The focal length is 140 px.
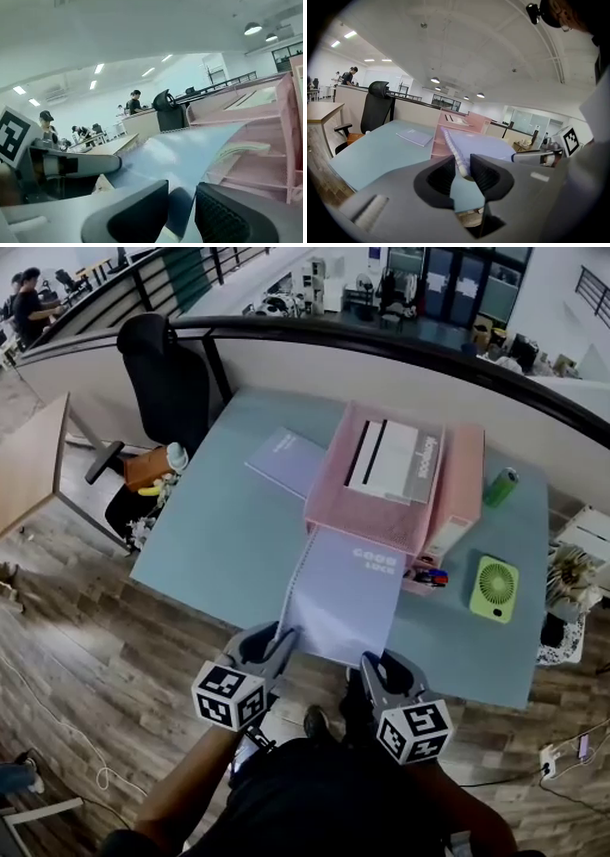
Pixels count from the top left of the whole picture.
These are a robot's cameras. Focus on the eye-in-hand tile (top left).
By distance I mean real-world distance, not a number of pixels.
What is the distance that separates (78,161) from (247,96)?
0.513m

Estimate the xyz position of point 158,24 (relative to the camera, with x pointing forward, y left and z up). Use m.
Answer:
(2.817, -0.064, 2.205)

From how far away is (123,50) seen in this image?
2.587m

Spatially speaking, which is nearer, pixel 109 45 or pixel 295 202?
pixel 295 202

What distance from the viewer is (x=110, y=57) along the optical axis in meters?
2.488

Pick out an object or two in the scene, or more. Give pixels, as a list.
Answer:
- organizer (258, 150)
- cover (172, 150)

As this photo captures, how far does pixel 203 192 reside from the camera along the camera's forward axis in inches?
3.24

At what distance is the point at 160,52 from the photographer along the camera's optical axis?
296.0cm

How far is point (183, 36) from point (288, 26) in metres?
4.488

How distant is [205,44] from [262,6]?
2407mm

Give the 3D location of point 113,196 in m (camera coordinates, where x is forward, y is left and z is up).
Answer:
(0.084, 0.025, -0.046)

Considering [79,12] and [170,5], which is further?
[170,5]

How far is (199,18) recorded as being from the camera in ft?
10.806

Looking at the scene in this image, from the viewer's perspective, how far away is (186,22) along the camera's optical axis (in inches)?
123.57

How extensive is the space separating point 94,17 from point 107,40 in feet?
1.760

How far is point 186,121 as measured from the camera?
1.046m

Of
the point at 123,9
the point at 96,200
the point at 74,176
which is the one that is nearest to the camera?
the point at 96,200

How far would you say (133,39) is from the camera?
8.663ft
